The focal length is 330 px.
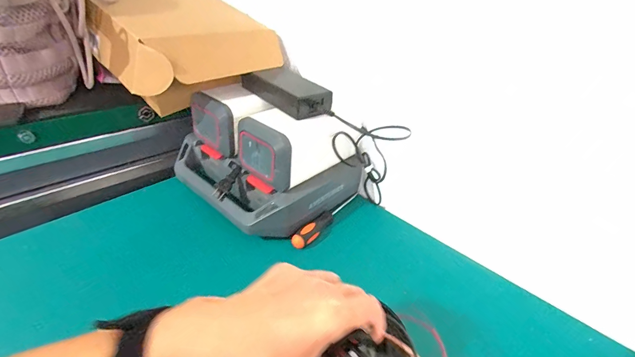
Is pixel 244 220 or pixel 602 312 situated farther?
pixel 602 312

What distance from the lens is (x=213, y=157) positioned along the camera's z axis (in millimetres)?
601

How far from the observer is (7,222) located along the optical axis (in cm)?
54.3

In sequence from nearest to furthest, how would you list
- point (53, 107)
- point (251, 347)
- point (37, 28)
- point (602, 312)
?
point (251, 347), point (37, 28), point (53, 107), point (602, 312)

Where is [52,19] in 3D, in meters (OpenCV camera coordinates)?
(-0.388, -0.233, 0.483)

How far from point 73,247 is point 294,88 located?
17.68 inches

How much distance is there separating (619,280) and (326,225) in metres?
0.685

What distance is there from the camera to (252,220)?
1.601ft

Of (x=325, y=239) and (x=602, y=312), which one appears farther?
(x=602, y=312)

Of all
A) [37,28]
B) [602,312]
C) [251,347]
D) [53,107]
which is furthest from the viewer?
[602,312]

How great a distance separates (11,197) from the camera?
0.533 meters

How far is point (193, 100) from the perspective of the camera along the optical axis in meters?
0.566

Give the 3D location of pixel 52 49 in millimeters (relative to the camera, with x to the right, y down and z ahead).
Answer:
(-412, -201, 513)

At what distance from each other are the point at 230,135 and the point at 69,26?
0.295 metres

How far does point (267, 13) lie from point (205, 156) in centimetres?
123.1

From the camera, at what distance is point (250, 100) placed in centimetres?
56.8

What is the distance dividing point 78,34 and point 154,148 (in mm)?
229

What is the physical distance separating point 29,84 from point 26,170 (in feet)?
0.445

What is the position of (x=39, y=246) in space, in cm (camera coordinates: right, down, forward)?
(-40.2, 9.9, 47.8)

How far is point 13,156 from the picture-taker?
503mm

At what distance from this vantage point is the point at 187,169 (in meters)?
0.593

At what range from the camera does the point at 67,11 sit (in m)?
0.503

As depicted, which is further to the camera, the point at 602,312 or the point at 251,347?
the point at 602,312
